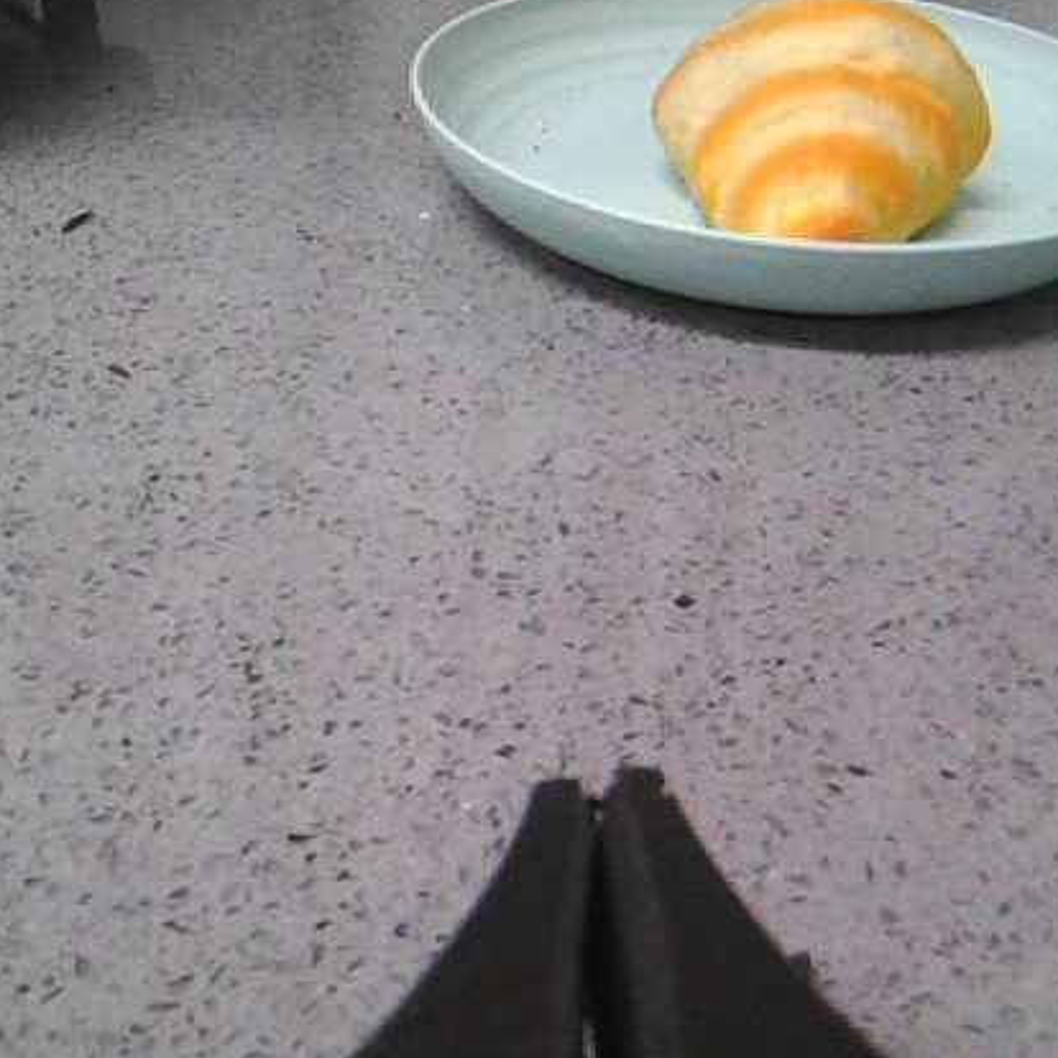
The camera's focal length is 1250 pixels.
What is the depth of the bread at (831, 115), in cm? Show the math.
Real span: about 8.5 cm
Edges: (655, 115), (987, 115)
Span in pixels = 987 - 655 = 332 px
Distance from the camera = focal length * real span / span in pixels = 1250 * 8.5 / 332 = 32.0 cm
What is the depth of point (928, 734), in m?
0.19
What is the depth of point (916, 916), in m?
0.17
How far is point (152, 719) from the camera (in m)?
0.18
